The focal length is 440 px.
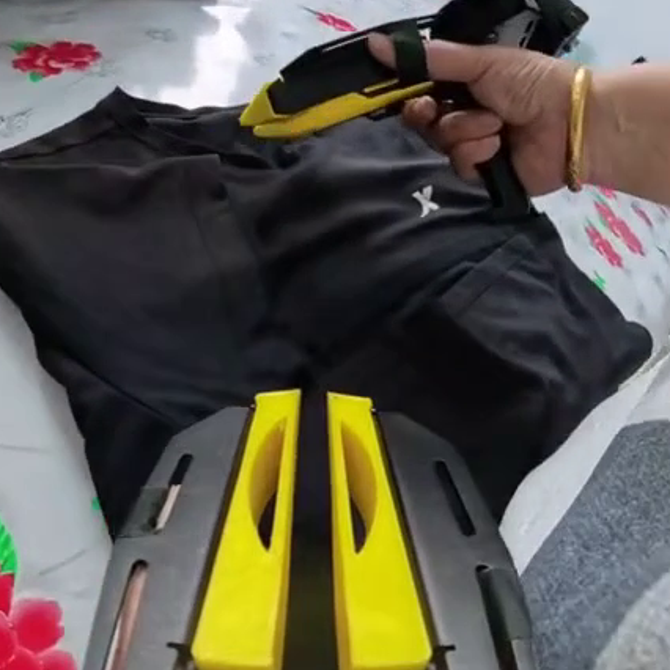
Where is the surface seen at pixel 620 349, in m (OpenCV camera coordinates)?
(0.302, 0.007, 0.415)

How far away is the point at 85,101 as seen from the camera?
317 millimetres

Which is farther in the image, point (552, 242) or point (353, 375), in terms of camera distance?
point (552, 242)

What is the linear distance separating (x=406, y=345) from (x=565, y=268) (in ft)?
0.81

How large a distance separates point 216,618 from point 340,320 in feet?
0.77

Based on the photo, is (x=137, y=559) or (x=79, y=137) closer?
(x=137, y=559)

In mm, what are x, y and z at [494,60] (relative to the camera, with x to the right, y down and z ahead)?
(84, -148, 207)

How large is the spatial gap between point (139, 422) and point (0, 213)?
0.510 ft

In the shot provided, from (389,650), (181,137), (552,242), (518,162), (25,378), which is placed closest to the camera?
(389,650)

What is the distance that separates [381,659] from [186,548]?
39mm

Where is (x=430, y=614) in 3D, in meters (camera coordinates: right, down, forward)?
(0.016, 0.045, 0.063)

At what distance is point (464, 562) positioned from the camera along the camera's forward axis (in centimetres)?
7.2

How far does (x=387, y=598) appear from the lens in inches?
2.57

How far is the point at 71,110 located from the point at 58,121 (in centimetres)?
2.0

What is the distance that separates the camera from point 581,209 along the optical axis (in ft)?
2.23

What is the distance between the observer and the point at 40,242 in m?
0.22

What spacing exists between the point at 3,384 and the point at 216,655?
0.20 m

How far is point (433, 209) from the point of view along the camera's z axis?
0.39m

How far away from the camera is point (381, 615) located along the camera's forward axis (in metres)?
0.06

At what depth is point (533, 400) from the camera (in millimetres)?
311

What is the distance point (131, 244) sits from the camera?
24.8 cm

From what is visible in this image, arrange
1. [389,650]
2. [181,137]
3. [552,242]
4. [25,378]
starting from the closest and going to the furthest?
[389,650]
[25,378]
[181,137]
[552,242]

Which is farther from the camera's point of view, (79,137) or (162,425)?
(79,137)
